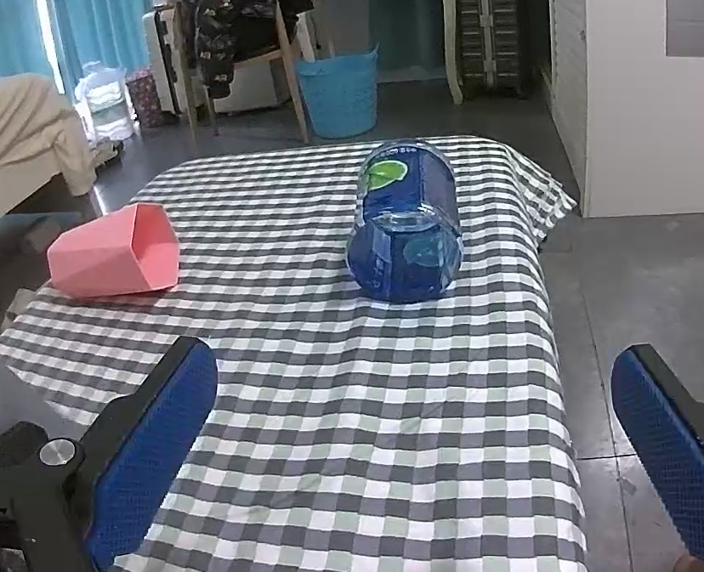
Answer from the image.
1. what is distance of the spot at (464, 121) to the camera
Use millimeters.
I'd estimate 2011 millimeters.
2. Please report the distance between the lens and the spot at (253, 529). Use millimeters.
The depth is 206 millimeters.
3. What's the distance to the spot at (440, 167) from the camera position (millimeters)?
The depth is 333 millimeters.
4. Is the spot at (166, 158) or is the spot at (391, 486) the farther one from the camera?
That's the spot at (166, 158).
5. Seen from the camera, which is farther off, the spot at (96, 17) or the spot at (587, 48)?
I'd go with the spot at (96, 17).
